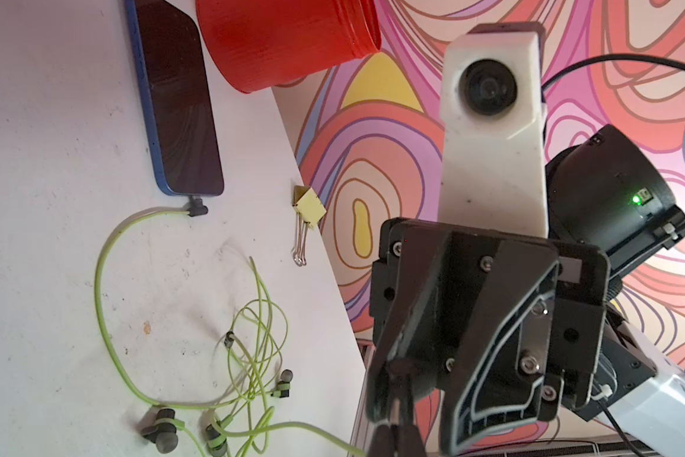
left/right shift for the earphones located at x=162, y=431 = left by 13.9 centimetres
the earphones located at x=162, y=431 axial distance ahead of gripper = 10.1 centimetres
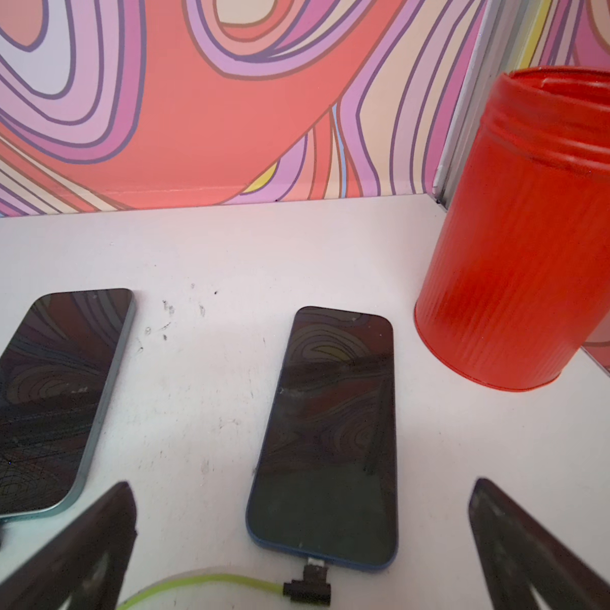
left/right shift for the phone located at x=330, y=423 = right by 1.3 centimetres
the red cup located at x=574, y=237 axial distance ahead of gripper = 9.5 centimetres
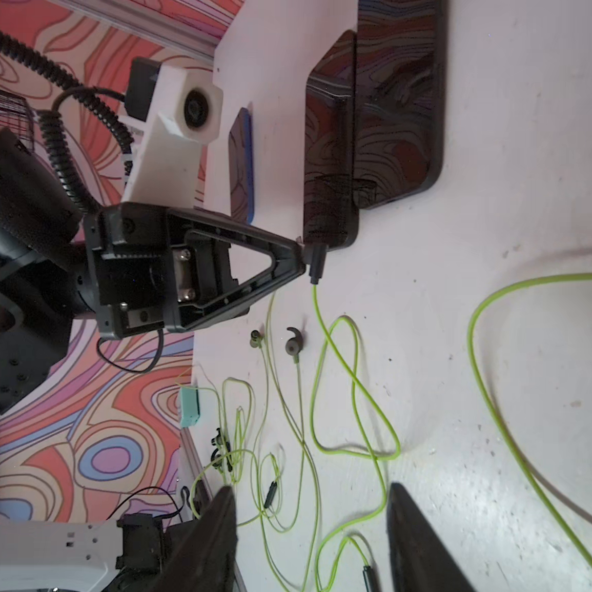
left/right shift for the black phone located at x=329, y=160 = right by 1.2 centimetres
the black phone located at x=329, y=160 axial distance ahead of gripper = 24.1 centimetres
